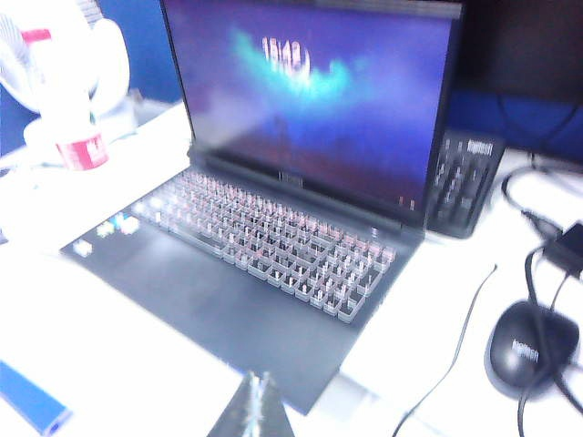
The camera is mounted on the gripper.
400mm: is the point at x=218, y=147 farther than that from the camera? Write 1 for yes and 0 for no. 1
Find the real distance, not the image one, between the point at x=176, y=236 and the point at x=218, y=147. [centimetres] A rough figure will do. approx. 16cm
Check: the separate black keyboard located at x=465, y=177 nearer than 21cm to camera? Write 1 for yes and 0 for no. 0
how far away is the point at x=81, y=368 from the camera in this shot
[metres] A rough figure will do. approx. 0.43m
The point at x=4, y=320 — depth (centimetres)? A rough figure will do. approx. 49cm
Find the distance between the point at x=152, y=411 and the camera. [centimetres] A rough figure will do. approx. 39cm
